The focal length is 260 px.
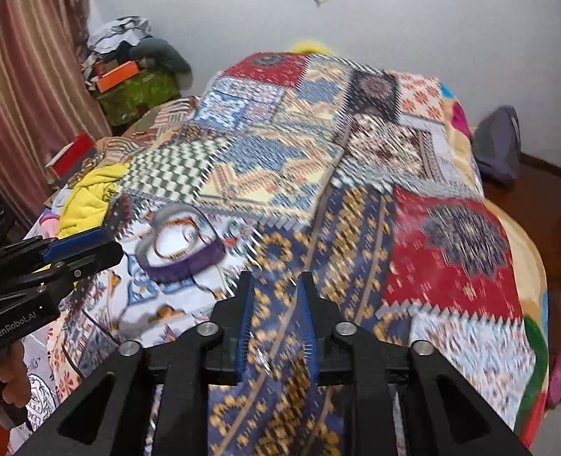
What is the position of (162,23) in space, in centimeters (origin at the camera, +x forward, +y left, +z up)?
(119.6, 80.5, 140.7)

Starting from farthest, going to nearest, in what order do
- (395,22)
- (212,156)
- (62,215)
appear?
(395,22), (62,215), (212,156)

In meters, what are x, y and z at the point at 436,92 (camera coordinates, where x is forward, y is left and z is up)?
(0.545, -0.444, 0.373)

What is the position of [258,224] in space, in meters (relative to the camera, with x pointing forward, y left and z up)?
(0.300, 0.026, 0.004)

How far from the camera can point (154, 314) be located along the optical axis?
24.4 centimetres

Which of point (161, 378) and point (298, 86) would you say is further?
point (298, 86)

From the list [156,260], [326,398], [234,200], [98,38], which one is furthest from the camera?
[98,38]

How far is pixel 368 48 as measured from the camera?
3.545 feet

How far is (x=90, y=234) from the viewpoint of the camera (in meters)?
0.153

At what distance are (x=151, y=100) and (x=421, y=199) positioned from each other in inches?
67.87

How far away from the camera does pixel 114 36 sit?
1036 mm

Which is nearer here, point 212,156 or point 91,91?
point 212,156

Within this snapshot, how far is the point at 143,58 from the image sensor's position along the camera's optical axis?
1.200m

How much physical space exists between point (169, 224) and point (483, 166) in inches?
53.93

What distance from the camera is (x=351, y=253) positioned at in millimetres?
269

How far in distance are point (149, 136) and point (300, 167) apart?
36.21 inches

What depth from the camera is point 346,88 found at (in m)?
0.602

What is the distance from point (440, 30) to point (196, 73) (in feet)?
5.224

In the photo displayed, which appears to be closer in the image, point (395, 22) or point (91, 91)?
point (395, 22)

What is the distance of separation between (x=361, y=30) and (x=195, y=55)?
3.610ft

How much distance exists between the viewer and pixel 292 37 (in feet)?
3.816

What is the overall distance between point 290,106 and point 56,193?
133.8cm

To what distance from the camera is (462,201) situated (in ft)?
0.912
